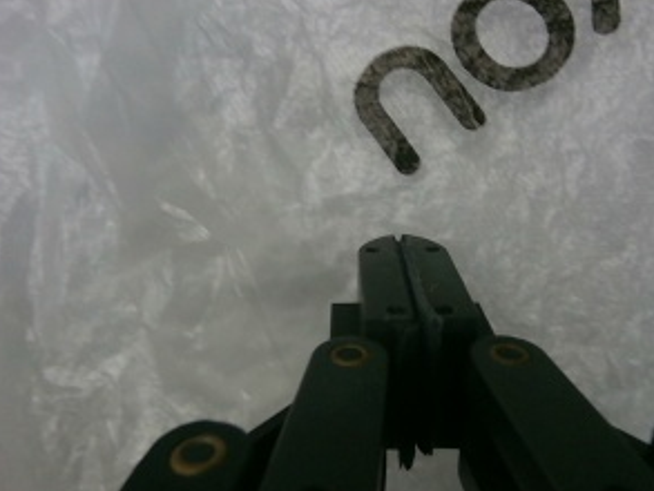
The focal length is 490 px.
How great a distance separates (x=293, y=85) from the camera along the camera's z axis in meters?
0.124

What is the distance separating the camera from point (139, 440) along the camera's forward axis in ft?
0.320

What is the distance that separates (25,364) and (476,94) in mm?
127

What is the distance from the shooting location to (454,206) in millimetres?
96

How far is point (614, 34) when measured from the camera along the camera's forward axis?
0.371 ft

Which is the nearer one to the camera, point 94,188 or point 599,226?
point 599,226

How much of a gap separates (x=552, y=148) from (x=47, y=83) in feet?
0.399

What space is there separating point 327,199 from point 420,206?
0.019 metres

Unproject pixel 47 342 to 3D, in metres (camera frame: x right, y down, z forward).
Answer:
(-0.067, 0.023, 0.121)

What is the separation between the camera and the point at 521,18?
11.6cm

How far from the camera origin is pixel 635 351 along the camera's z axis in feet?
0.294

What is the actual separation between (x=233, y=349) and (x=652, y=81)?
0.101 meters

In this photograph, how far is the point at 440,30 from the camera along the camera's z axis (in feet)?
0.393

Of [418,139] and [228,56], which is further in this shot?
[228,56]

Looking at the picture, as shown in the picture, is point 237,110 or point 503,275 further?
point 237,110

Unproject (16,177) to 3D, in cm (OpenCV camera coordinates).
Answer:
(-7.6, -1.7, 12.3)

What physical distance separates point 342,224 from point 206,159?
0.044m

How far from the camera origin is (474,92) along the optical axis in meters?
0.116

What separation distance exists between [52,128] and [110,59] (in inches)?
0.88

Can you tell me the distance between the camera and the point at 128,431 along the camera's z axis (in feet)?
0.322

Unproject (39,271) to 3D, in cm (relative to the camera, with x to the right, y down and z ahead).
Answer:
(-6.8, 0.6, 12.0)
